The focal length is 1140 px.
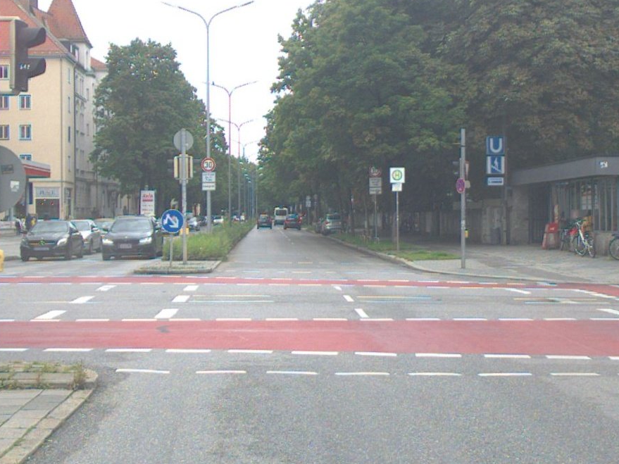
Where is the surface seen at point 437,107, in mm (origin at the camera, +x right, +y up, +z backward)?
(5293, 4909, -47000)

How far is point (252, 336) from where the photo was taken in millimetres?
14398

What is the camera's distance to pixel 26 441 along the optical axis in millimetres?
7477

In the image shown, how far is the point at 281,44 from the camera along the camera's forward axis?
74.6m

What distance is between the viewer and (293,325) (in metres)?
15.8

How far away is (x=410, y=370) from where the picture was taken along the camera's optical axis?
11.4m

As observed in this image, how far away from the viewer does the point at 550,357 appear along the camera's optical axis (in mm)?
12419

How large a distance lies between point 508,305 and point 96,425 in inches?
482

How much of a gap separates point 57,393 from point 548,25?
3923 centimetres

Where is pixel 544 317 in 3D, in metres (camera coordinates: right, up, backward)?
(3.55, -1.23, -17.31)

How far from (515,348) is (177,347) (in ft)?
12.8

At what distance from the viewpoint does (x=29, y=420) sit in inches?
325

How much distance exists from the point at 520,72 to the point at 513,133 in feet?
11.6

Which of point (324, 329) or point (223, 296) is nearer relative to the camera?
point (324, 329)

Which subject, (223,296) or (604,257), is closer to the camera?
(223,296)

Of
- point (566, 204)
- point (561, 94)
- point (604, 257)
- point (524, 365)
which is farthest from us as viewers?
point (561, 94)

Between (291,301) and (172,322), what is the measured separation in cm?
430

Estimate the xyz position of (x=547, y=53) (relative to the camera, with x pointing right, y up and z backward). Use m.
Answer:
(9.62, 6.90, -46.01)

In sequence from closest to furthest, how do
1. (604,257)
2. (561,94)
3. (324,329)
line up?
(324,329) < (604,257) < (561,94)

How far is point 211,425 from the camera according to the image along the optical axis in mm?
8282

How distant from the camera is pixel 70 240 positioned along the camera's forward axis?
40.7m

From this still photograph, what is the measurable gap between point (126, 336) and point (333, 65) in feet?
113

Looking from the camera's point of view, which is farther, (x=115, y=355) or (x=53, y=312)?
(x=53, y=312)
